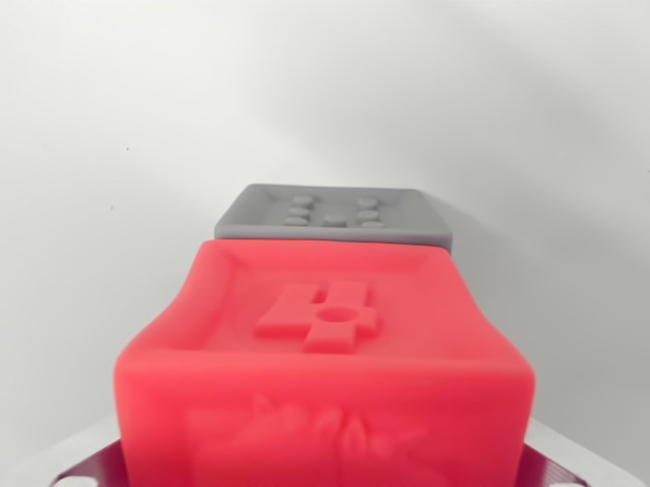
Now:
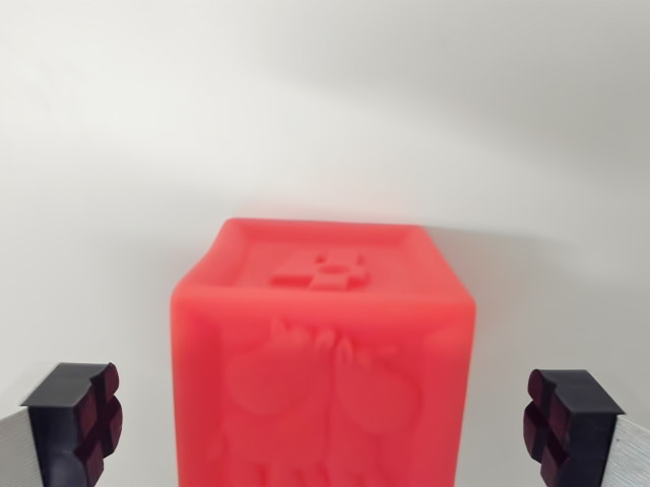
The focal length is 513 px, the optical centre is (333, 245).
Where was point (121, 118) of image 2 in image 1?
out of view
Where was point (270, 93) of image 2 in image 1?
out of view
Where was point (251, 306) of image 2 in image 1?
moved
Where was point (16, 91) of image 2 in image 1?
out of view
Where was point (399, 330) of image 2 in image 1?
moved
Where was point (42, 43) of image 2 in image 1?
out of view
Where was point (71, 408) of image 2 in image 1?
out of view
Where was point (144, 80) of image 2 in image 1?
out of view
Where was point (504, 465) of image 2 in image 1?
out of view
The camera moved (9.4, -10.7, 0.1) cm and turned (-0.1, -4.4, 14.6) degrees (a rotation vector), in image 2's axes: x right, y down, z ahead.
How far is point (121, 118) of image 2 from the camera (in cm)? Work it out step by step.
Same point in image 1: out of view, so can't triangulate
Depth ≈ 12.9 cm
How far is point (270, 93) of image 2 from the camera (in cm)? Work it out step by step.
Same point in image 1: out of view, so can't triangulate
Depth ≈ 12.8 cm
